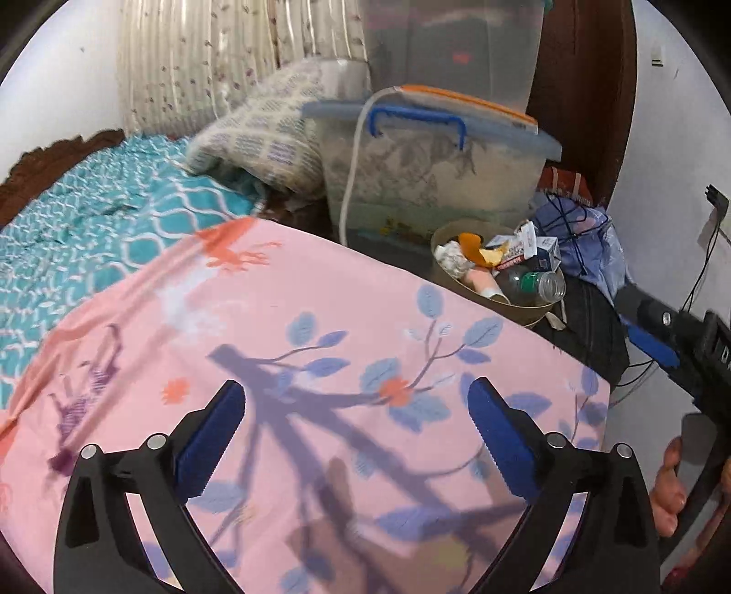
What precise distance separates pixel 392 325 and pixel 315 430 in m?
0.125

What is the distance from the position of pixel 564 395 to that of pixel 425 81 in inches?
20.26

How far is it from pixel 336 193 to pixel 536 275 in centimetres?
40.8

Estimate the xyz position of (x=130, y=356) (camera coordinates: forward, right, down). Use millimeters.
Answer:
(243, -265, 59)

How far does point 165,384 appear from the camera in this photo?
220 mm

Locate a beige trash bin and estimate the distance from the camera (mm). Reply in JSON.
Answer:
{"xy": [525, 312], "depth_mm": 303}

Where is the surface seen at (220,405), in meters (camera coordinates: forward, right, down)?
(0.090, -0.051, 0.037)

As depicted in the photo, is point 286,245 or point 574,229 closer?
point 286,245

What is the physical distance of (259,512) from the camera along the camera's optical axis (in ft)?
0.478

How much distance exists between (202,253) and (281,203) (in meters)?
0.279

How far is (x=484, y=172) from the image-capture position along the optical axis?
385 millimetres

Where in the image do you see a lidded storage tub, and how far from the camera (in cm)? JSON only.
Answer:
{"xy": [433, 178], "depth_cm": 42.8}

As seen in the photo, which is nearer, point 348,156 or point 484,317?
point 484,317

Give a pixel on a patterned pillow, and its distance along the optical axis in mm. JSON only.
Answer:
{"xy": [269, 146], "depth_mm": 483}

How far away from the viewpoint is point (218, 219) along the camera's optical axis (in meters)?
0.527

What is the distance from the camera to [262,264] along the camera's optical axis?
0.362 metres

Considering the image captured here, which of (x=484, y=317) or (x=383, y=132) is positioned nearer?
(x=484, y=317)

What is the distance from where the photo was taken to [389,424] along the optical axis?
199 millimetres

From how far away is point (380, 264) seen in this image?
0.340 meters

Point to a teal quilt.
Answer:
[91,229]

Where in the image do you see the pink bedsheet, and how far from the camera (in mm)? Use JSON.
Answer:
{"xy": [320, 347], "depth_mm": 254}

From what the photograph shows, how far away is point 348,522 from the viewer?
144 millimetres
